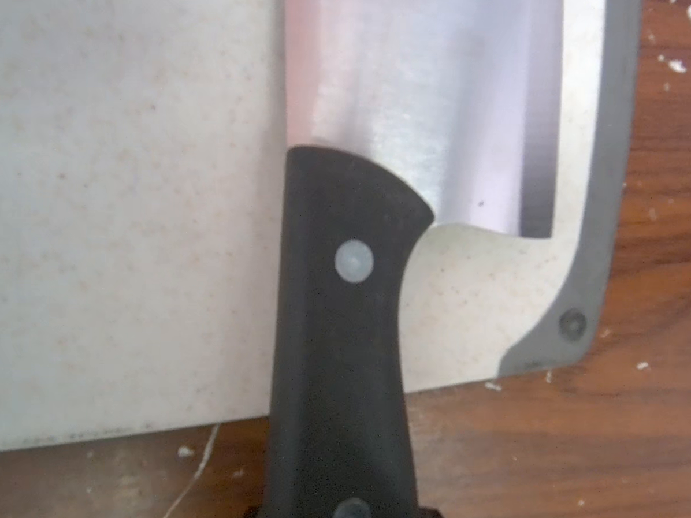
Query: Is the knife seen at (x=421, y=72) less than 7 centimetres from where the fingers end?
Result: nope
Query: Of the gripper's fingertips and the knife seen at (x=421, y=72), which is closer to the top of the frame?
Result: the knife seen at (x=421, y=72)
